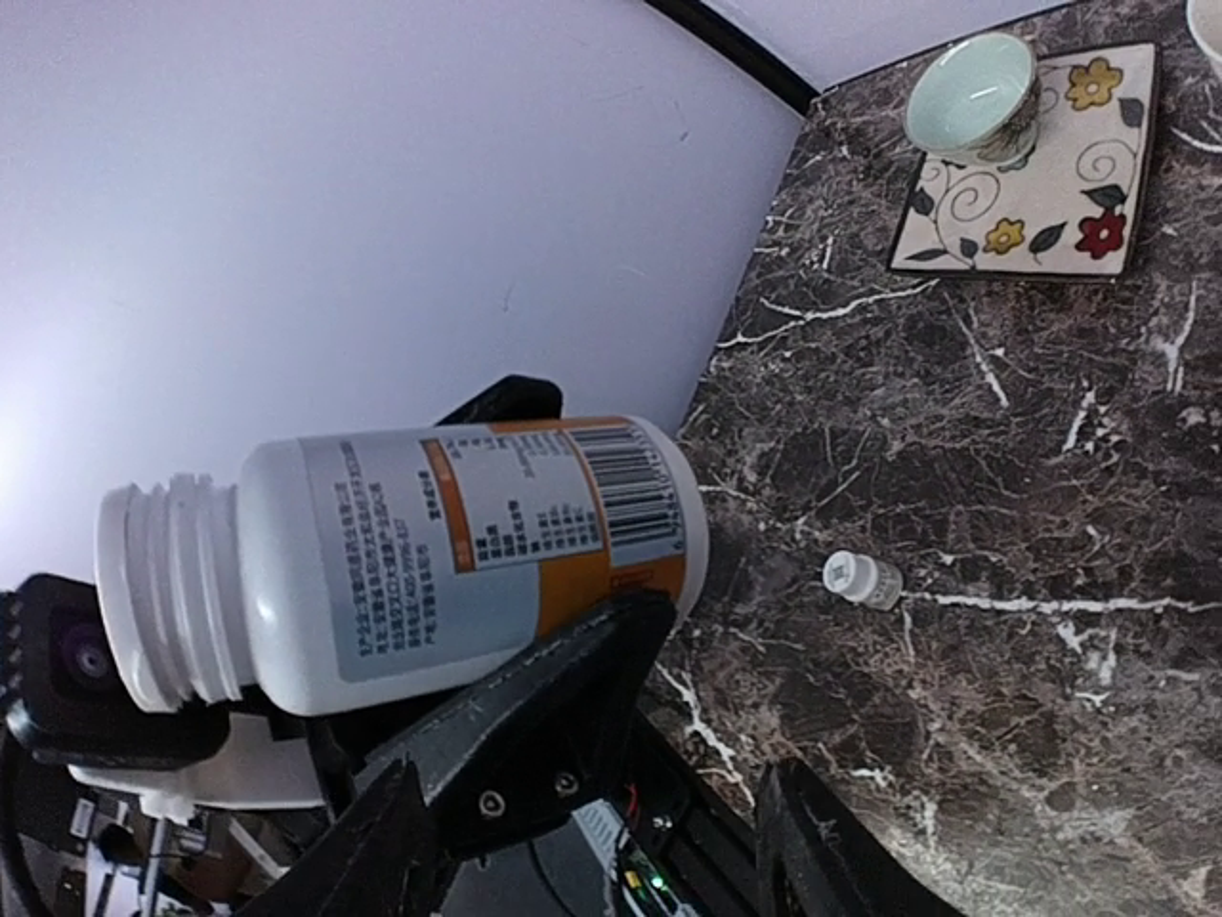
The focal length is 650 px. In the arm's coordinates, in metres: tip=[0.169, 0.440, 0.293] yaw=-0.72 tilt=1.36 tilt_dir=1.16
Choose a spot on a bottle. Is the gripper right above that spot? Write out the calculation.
Bottle: at (371, 568)
Spot straight below the gripper: (1094, 809)
Error right in the picture ≈ 0.002 m
Error up in the picture ≈ 0.025 m
Picture right, in the arm's axes = (cos(yaw), sin(yaw)) = (cos(-0.72), sin(-0.72)) = (0.752, -0.659)
Picture up, in the arm's axes = (-sin(yaw), cos(yaw)) = (0.659, 0.752)
Move = error right × picture right + error up × picture up = 0.002 × (0.752, -0.659) + 0.025 × (0.659, 0.752) = (0.018, 0.017) m
Target = tip + move = (0.169, 0.440) + (0.018, 0.017) = (0.187, 0.457) m
Distance to move = √(0.018² + 0.017²) = 0.025 m
Lined up (within 0.02 m)? 0.025 ≥ 0.02, so no
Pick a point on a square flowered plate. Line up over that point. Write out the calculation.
Square flowered plate: at (1051, 214)
Spot straight below the gripper: (1094, 809)
Error right in the picture ≈ 0.145 m, after correcting for the viewing angle (in raw pixels, the point is left of the landing spot)
Error up in the picture ≈ 0.327 m
Picture right, in the arm's axes = (cos(yaw), sin(yaw)) = (cos(-0.72), sin(-0.72)) = (0.752, -0.659)
Picture up, in the arm's axes = (-sin(yaw), cos(yaw)) = (0.659, 0.752)
Move = error right × picture right + error up × picture up = 0.145 × (0.752, -0.659) + 0.327 × (0.659, 0.752) = (0.325, 0.150) m
Target = tip + move = (0.169, 0.440) + (0.325, 0.150) = (0.494, 0.590) m
Distance to move = √(0.325² + 0.150²) = 0.358 m
Lined up to begin with (within 0.02 m)? 0.358 ≥ 0.02, so no
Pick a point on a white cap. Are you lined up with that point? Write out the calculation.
White cap: at (850, 574)
Spot straight below the gripper: (1094, 809)
Error right in the picture ≈ -0.080 m
Error up in the picture ≈ 0.168 m
Picture right, in the arm's axes = (cos(yaw), sin(yaw)) = (cos(-0.72), sin(-0.72)) = (0.752, -0.659)
Picture up, in the arm's axes = (-sin(yaw), cos(yaw)) = (0.659, 0.752)
Move = error right × picture right + error up × picture up = -0.080 × (0.752, -0.659) + 0.168 × (0.659, 0.752) = (0.051, 0.179) m
Target = tip + move = (0.169, 0.440) + (0.051, 0.179) = (0.220, 0.619) m
Distance to move = √(0.051² + 0.179²) = 0.186 m
Lined up (within 0.02 m)? 0.186 ≥ 0.02, so no
